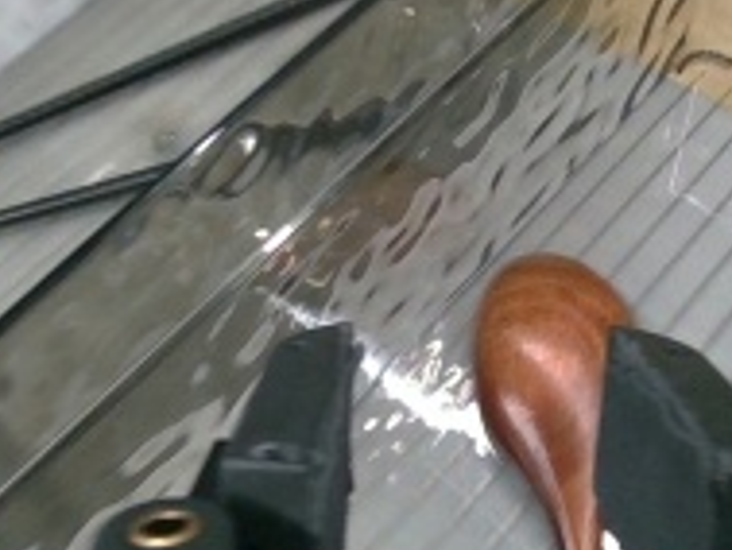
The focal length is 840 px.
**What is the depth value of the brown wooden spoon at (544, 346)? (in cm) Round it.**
approx. 20 centimetres

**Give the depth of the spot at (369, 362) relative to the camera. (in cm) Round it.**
approx. 22 centimetres

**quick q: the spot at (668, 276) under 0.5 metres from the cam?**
yes

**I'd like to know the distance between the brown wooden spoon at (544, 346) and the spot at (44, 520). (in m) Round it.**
approx. 0.11 metres

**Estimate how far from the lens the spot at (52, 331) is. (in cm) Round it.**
approx. 15 centimetres

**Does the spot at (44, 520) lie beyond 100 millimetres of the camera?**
yes

